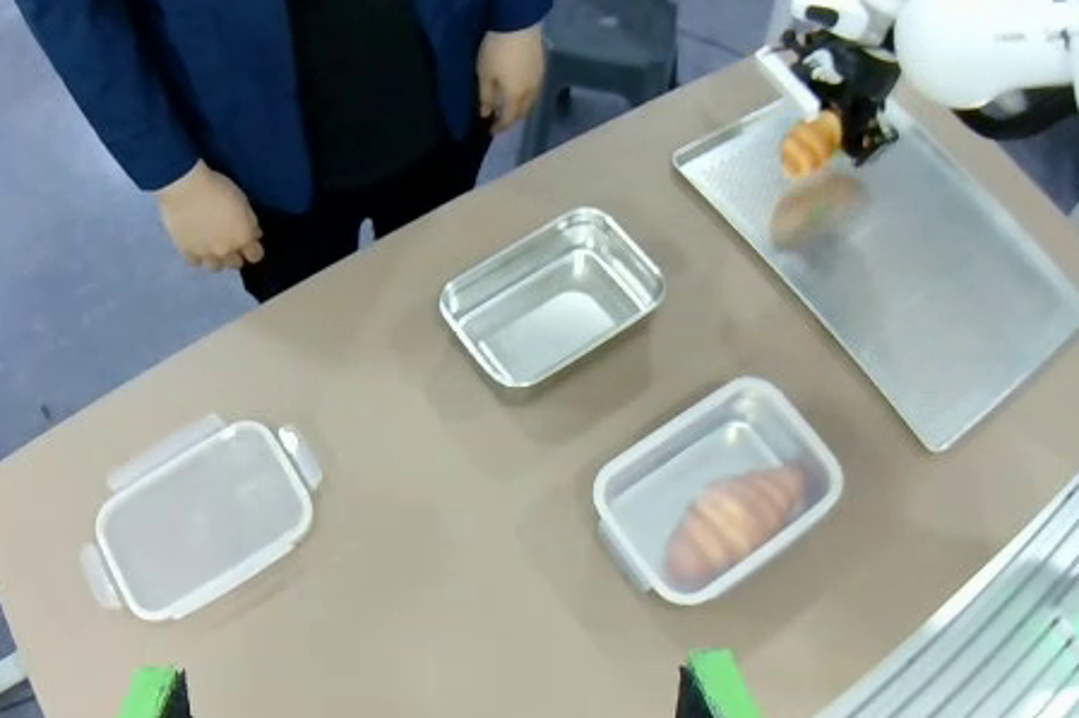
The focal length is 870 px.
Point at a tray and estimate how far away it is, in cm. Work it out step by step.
Position in the image: (558, 294)
Endpoints: (469, 350), (633, 244)
Size in pixels = √((633 − 469)² + (350 − 244)²) = 195 px
True size ≈ 18.2 cm
Distance from the camera = focal length × true size / size in pixels = 870 × 18.2 / 195 = 81.2 cm
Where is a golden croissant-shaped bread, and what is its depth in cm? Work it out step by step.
Position in the image: (738, 512)
Endpoints: (706, 487), (754, 550)
Size in pixels = √((754 − 706)² + (550 − 487)²) = 79 px
True size ≈ 6.5 cm
Distance from the camera = focal length × true size / size in pixels = 870 × 6.5 / 79 = 71.6 cm
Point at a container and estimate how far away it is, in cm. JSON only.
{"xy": [743, 428], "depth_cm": 74.1}
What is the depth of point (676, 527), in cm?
70.5
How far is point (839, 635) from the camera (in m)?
0.669
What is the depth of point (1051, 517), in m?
0.816
